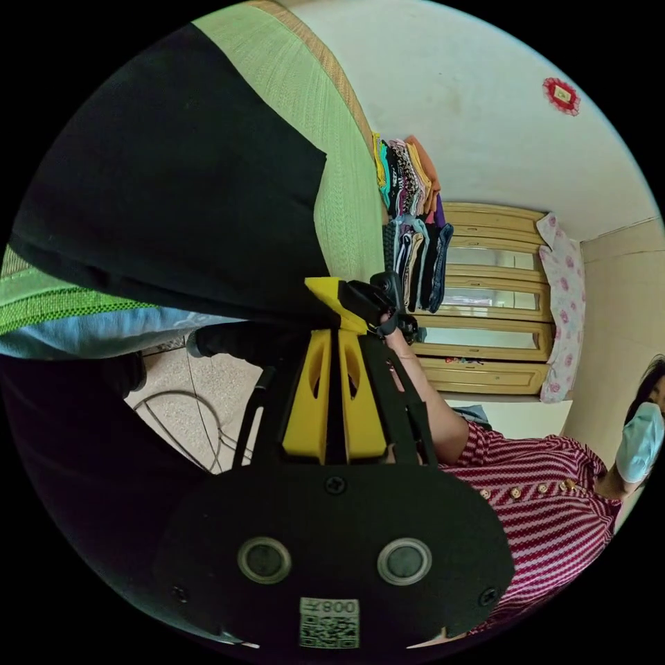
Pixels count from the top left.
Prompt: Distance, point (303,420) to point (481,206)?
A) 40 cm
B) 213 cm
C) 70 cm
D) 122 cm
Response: B

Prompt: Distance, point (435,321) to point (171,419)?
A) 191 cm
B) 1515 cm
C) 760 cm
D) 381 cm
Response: A

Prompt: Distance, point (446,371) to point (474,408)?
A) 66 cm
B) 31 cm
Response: A

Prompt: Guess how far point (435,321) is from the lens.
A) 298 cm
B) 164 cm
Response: B

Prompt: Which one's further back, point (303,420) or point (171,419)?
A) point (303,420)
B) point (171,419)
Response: B

